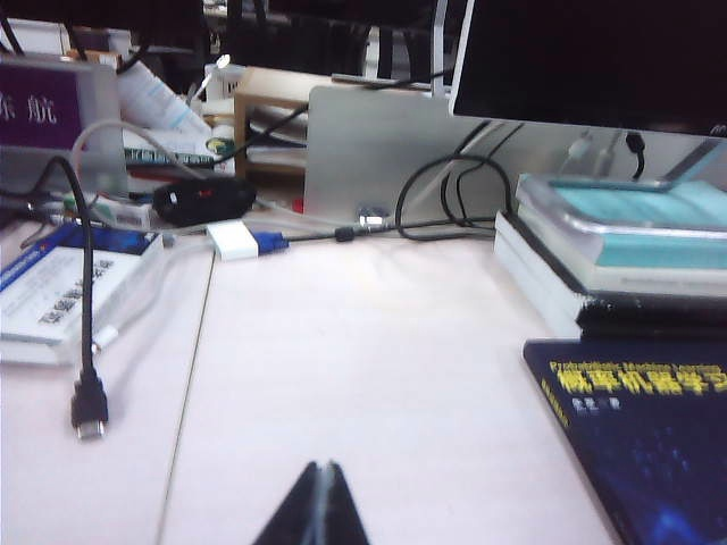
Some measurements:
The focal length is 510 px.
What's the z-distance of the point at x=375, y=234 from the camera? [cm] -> The camera is 64 centimetres from the point at x=375, y=234.
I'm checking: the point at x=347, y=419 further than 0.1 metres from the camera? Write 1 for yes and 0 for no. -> 1
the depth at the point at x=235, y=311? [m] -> 0.46 metres, roughly.
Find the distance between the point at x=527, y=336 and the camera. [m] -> Depth: 0.48 metres.
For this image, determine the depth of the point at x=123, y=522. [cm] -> Approximately 27 centimetres.
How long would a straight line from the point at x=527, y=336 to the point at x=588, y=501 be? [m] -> My estimate is 0.18 metres.
